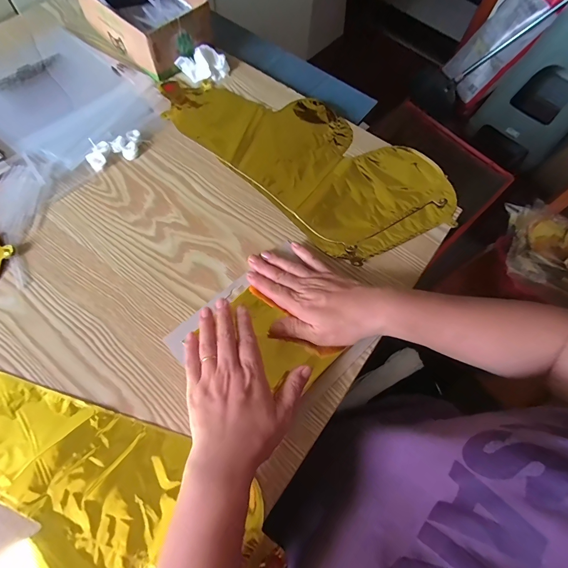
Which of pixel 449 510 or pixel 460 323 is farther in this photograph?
pixel 460 323

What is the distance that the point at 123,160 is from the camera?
45.8 centimetres

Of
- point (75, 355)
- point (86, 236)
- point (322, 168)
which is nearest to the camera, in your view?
point (75, 355)

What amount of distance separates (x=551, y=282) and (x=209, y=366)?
768mm

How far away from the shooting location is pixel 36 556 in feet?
0.928

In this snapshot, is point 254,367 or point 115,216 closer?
point 254,367

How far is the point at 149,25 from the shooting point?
1.703 ft

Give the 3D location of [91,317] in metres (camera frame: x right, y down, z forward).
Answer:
(-0.219, 0.039, 0.369)

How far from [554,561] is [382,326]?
19.3 centimetres

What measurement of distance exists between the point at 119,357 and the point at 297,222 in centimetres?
26.9

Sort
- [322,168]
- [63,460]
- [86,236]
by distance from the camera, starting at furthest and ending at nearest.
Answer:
[322,168], [86,236], [63,460]

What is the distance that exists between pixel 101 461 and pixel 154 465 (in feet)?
0.166

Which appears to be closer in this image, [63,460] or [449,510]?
[449,510]

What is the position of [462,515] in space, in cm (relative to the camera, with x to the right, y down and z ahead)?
(11.1, 14.3, 20.0)

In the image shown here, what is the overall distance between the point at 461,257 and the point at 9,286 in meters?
0.891

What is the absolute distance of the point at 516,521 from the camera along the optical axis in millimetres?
182

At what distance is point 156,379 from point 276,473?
15.6 cm

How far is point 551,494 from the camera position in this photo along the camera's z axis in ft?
0.593

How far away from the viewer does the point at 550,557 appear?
0.543 ft

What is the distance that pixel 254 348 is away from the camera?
31.7 cm

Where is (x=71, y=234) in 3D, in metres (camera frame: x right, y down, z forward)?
(-0.269, -0.063, 0.409)

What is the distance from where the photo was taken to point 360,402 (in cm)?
52.5

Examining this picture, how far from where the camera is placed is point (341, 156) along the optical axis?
480 mm
